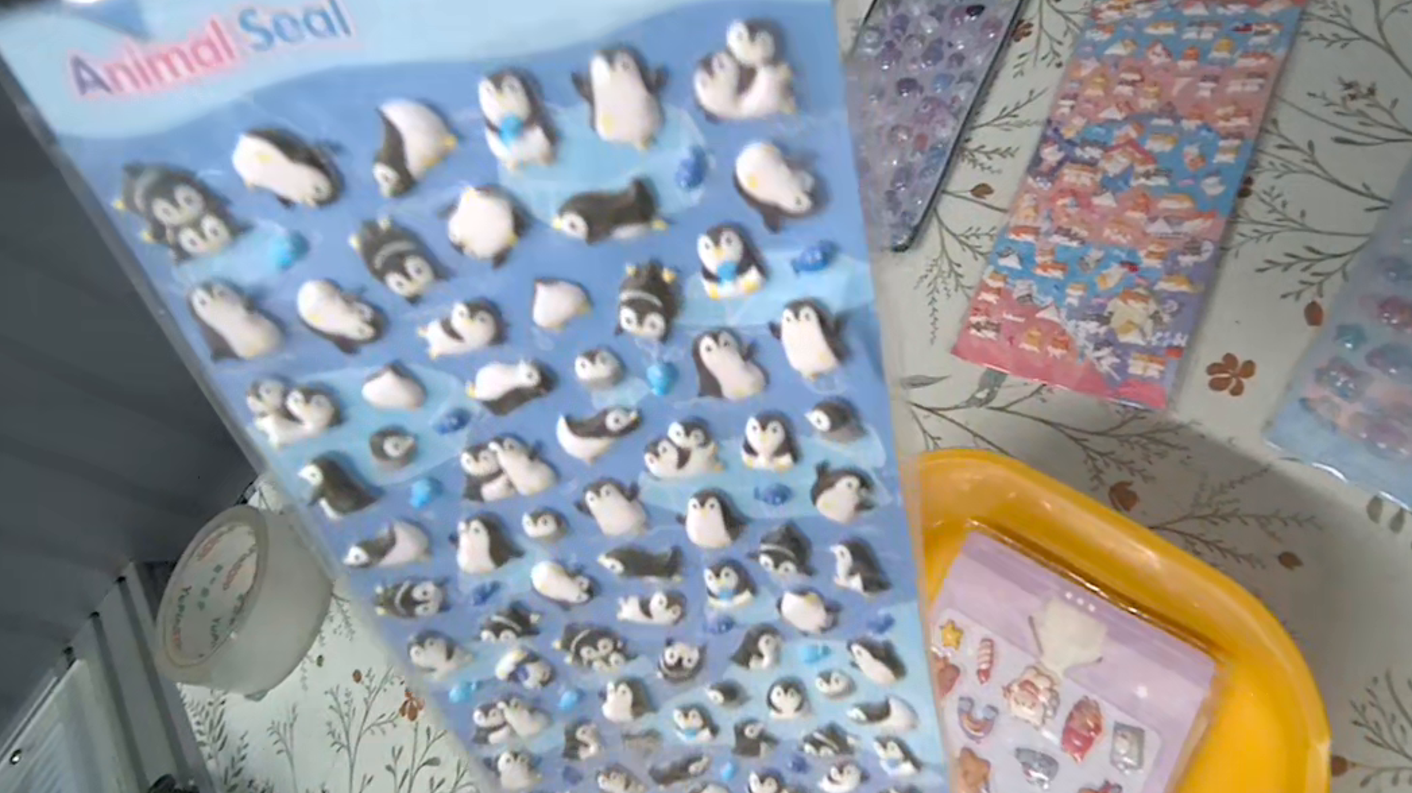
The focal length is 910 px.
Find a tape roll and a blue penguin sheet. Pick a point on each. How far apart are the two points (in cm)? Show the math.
Tape roll: at (243, 602), depth ≈ 52.6 cm
Blue penguin sheet: at (451, 140), depth ≈ 10.1 cm
Offset across the image ≈ 31.7 cm
Depth offset = 52.6 − 10.1 = 42.5 cm
Straight-line distance = √(offset across the image² + depth offset²) = √(31.7² + 42.5²) = 53.0 cm
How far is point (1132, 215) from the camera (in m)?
0.40
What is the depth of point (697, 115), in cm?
10.0
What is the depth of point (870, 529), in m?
0.13
